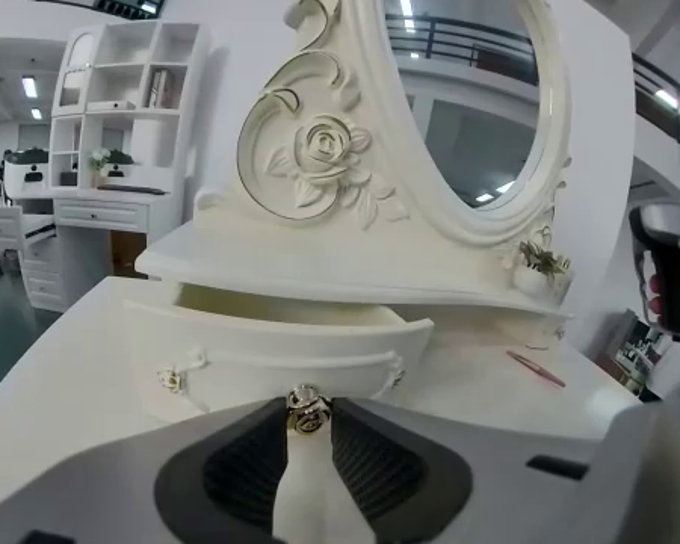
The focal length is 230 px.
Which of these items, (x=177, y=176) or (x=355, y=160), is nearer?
(x=355, y=160)

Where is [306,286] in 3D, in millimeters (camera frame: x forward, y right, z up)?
(130, -19, -8)

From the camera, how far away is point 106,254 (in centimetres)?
95.7

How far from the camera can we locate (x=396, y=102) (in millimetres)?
228

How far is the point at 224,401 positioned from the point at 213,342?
0.113ft

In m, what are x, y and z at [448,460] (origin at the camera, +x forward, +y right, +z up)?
(0.052, 0.034, -0.054)

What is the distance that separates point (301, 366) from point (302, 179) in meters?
0.191

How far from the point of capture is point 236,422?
0.070 metres

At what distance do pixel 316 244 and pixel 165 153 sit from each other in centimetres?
189.4

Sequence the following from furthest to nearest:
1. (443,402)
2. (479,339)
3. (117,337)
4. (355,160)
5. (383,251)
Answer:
(479,339) > (383,251) > (355,160) > (443,402) > (117,337)

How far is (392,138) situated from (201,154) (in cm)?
160.6

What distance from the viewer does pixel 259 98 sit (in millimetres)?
184

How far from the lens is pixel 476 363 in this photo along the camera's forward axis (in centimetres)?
27.8

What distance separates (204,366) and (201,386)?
0.043 ft

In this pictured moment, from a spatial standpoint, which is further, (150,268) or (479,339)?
(479,339)

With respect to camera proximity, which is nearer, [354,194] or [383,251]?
[354,194]

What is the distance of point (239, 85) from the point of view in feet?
3.817

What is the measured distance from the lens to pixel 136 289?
0.694 feet

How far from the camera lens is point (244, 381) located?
96mm

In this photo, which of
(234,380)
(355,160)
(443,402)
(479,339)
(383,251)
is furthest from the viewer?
(479,339)

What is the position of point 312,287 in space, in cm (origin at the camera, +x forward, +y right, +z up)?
(13.1, -1.6, -0.9)

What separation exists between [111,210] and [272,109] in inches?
47.98

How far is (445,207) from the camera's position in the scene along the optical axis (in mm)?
308
